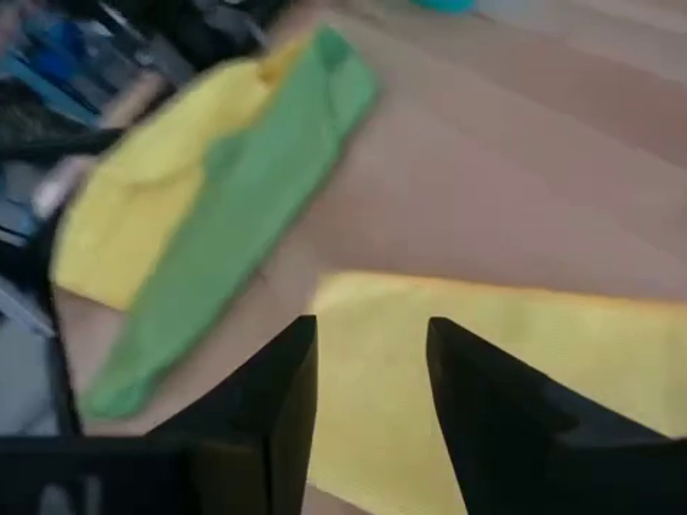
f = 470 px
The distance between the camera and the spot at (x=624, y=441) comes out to 1.9 inches.
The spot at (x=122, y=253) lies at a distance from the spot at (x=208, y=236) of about 5.2 inches.
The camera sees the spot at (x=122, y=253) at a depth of 19.3 inches.
